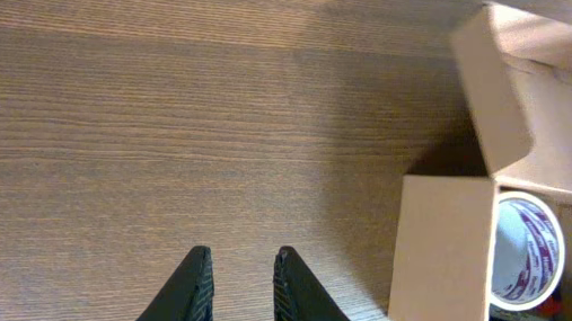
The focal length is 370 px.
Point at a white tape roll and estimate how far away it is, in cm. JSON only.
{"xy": [529, 288], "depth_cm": 29.9}
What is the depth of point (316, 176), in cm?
33.4
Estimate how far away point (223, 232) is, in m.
0.31
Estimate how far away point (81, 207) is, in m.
0.29
